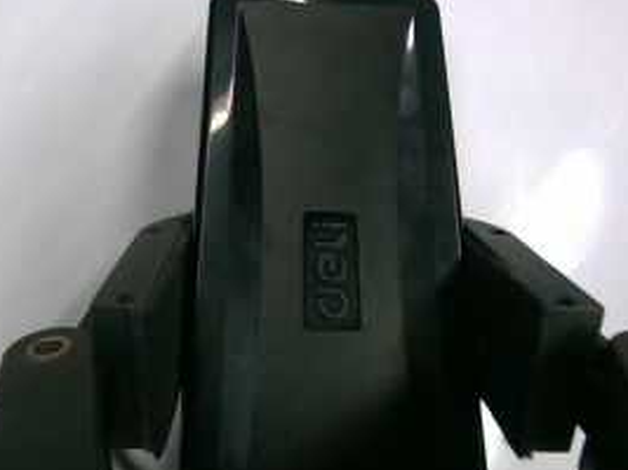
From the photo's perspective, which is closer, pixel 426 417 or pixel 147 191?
pixel 426 417

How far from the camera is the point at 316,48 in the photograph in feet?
0.302

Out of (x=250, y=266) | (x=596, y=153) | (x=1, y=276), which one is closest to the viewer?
(x=250, y=266)

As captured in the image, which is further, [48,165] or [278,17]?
[48,165]

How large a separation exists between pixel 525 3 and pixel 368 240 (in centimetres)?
11.5

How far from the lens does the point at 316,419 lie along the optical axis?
2.94 inches

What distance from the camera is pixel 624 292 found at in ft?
0.436

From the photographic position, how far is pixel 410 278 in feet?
0.270

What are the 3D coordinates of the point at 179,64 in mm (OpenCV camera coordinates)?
(-38, -48, 141)

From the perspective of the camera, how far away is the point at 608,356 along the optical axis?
0.065m

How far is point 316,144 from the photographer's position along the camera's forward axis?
0.285 ft

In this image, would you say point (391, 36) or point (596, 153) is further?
point (596, 153)

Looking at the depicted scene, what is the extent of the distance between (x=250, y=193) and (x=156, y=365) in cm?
3.1

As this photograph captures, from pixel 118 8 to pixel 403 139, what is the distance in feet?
0.341

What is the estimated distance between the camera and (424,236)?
3.34 inches

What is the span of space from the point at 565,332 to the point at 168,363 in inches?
2.09

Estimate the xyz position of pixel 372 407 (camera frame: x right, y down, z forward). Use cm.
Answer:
(0.8, 2.5, 7.6)

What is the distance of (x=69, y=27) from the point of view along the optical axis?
0.461 ft

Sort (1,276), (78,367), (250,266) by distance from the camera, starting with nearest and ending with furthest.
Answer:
(78,367), (250,266), (1,276)

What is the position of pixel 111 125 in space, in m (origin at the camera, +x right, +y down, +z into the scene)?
(-0.055, -0.029, 0.133)

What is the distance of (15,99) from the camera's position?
0.132m

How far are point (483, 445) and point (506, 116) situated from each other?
0.315 feet
